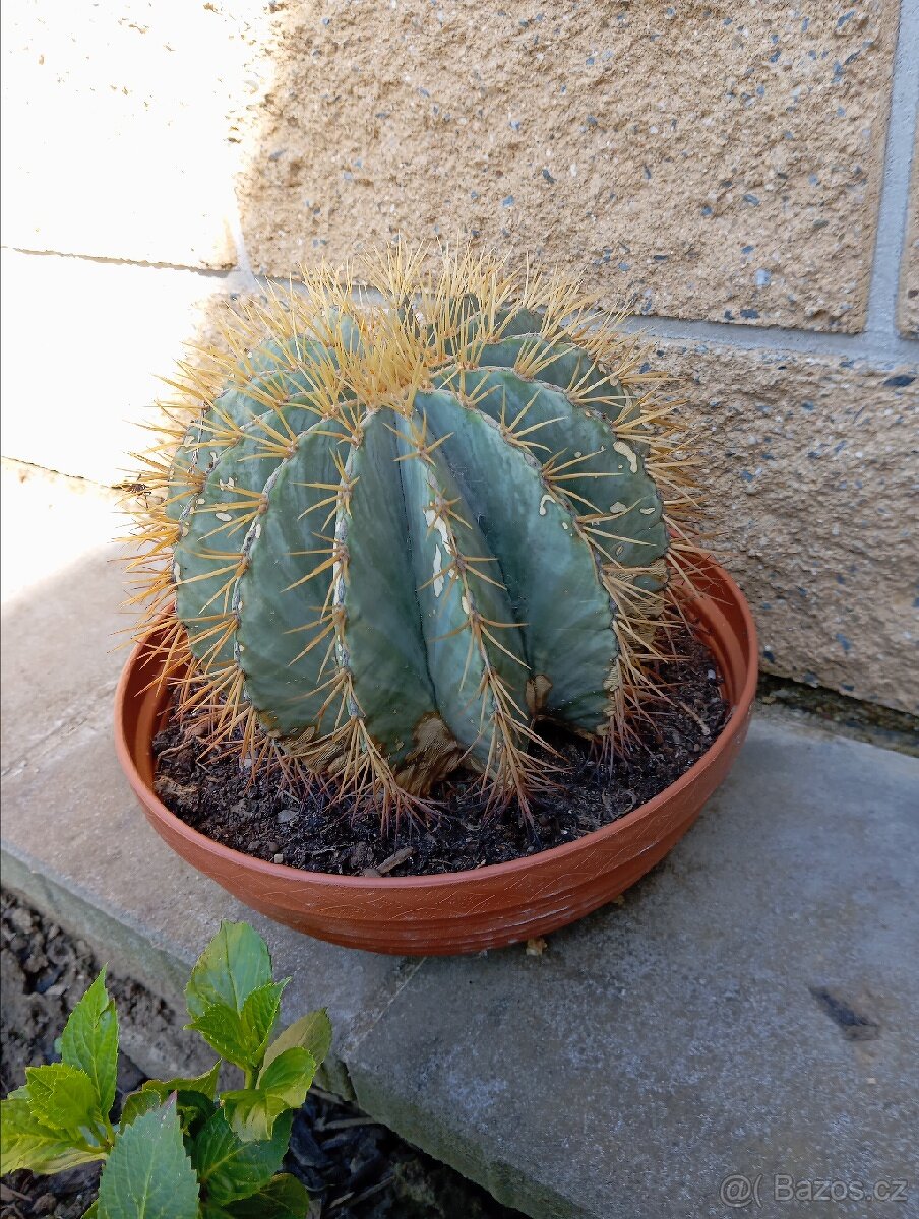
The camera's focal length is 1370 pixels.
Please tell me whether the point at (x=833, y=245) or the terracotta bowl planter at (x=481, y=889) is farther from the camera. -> The point at (x=833, y=245), it's more distant.
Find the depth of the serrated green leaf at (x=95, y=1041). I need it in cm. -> Roughly 64.1cm from the viewpoint.
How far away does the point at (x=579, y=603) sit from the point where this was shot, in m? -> 0.644m from the camera.
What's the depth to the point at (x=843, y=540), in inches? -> Its depth is about 32.8in.
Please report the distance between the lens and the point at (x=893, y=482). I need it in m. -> Approximately 0.799m.
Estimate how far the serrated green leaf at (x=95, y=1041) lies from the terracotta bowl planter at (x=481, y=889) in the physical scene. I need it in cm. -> It comes to 19.4cm.
